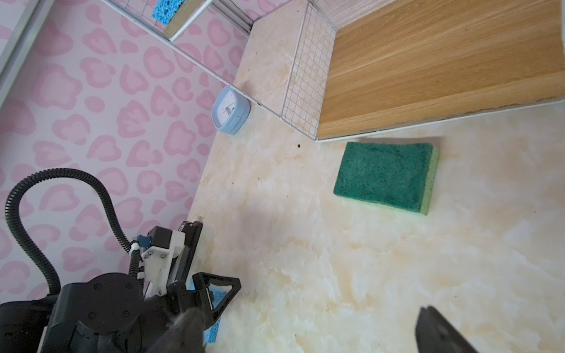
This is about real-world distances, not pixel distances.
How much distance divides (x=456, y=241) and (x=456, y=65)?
178 millimetres

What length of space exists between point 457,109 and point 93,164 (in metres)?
0.733

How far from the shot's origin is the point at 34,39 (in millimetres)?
571

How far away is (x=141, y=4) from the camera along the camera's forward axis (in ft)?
2.296

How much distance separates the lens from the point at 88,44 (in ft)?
2.127

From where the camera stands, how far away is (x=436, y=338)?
0.261 ft

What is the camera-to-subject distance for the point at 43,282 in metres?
0.647

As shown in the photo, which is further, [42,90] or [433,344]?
[42,90]

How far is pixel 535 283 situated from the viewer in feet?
0.667

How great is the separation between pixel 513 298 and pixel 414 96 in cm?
21.0

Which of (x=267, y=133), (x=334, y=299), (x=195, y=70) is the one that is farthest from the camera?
(x=195, y=70)

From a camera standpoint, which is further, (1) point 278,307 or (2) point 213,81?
(2) point 213,81

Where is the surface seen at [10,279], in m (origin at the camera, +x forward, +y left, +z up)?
(0.617, 0.538, -0.190)

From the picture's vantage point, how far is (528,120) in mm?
233

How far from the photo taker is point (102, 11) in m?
0.656

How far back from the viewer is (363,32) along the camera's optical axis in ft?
1.367

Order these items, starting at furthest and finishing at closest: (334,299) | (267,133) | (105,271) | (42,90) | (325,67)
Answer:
(105,271), (42,90), (267,133), (325,67), (334,299)

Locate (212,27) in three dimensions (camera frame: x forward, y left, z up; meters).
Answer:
(0.803, 0.195, 0.400)

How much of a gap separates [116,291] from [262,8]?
72.1 centimetres

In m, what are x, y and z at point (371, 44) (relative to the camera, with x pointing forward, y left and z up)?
(0.396, -0.133, 0.183)

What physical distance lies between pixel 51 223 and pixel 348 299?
652mm

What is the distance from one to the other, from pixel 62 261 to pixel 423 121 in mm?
768

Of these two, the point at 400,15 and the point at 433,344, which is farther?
the point at 400,15
